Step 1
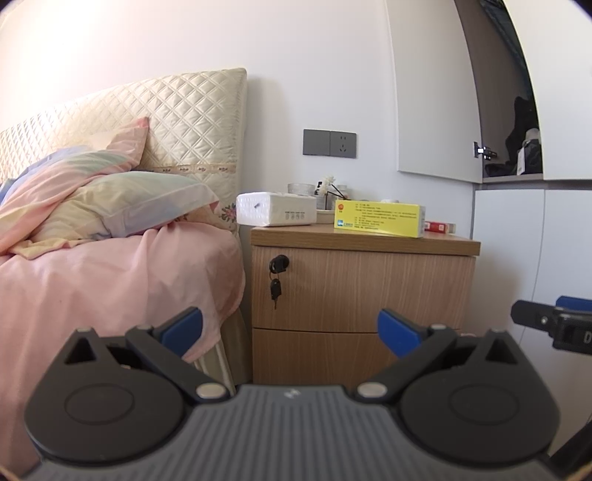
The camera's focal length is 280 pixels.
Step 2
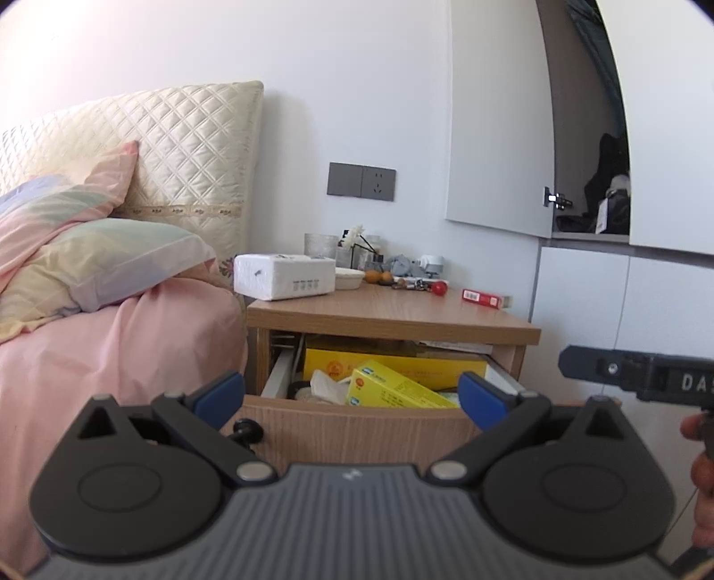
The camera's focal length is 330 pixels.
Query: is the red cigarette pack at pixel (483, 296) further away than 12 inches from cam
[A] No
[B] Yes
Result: B
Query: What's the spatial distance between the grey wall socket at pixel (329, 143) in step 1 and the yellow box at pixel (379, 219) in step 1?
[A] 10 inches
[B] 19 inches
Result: B
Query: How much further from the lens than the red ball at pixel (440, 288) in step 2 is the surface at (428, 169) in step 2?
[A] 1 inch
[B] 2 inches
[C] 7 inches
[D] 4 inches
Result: C
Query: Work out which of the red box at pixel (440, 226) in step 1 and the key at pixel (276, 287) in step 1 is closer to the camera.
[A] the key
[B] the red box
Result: A
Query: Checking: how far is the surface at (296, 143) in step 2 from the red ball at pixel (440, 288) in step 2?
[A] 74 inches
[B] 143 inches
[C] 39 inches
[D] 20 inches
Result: D
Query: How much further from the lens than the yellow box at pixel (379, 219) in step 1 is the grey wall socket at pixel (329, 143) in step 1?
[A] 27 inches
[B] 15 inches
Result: B
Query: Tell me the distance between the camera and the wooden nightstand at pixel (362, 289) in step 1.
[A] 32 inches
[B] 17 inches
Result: B
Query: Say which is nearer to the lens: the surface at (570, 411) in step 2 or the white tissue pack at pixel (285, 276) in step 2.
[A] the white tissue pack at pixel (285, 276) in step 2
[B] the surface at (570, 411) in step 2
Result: B
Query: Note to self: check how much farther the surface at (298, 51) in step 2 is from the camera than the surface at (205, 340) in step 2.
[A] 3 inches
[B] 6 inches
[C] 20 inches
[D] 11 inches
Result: D
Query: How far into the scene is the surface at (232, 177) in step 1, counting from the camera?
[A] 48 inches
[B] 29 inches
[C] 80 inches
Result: B
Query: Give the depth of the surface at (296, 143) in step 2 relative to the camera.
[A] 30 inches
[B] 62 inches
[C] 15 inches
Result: A
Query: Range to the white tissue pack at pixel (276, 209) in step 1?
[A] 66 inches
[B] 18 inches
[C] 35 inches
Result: B
